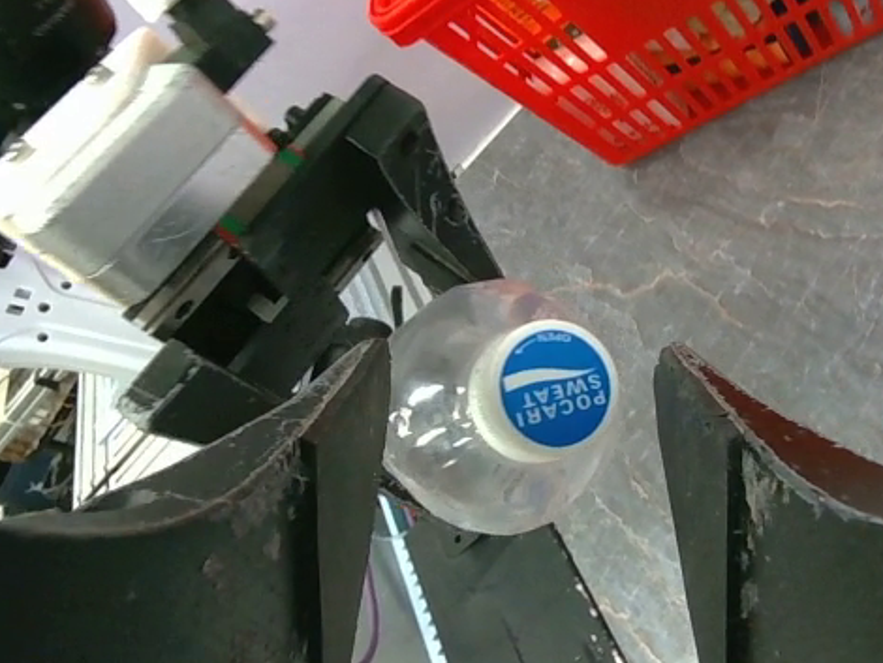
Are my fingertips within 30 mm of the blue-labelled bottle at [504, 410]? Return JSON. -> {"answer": true}
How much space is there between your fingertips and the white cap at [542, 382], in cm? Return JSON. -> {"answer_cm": 0.7}
